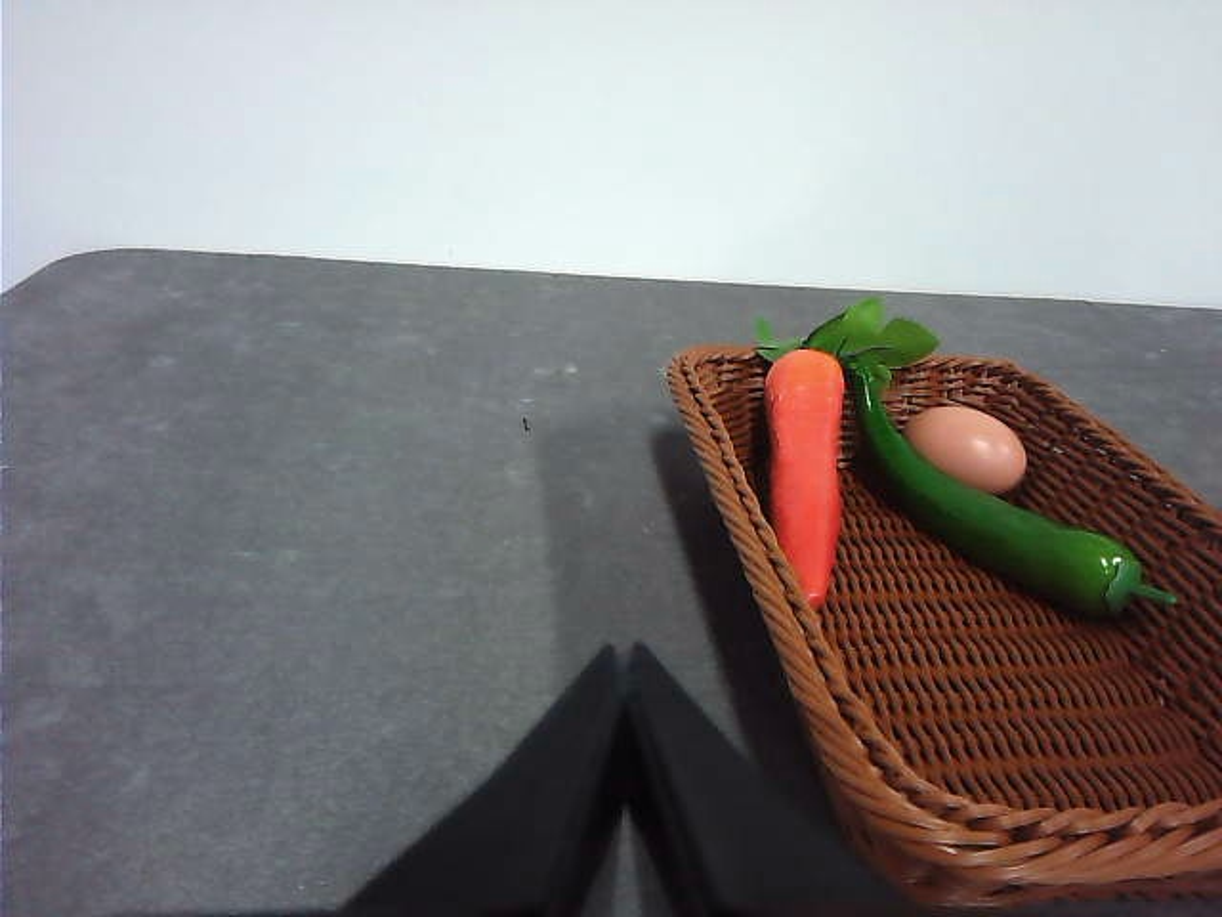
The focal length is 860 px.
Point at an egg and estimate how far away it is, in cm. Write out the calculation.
Pixel: (969, 447)
Edges: (919, 414), (1022, 476)
Apparent span = sqrt((1022 - 919)**2 + (476 - 414)**2) = 120 px
Physical span ~ 5.6 cm
Depth = focal length * physical span / apparent span = 860 * 5.6 / 120 = 40.1 cm
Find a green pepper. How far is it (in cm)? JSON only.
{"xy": [993, 526], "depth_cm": 36.8}
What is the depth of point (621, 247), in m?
0.73
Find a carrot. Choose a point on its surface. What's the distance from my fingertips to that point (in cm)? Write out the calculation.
Where the fingertips would meet: at (632, 668), depth ~ 12.3 cm
Carrot: at (804, 469), depth ~ 36.7 cm
Ahead = object depth - fingertip depth = 36.7 - 12.3 = 24.4 cm
Right of the fingertips ~ 7.5 cm
Down from the fingertips ~ -2.6 cm
Distance = sqrt(ahead**2 + right**2 + down**2) = sqrt(24.4**2 + 7.5**2 + (-2.6)**2) = 25.7 cm
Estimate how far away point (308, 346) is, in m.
0.55
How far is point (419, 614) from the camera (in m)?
0.33
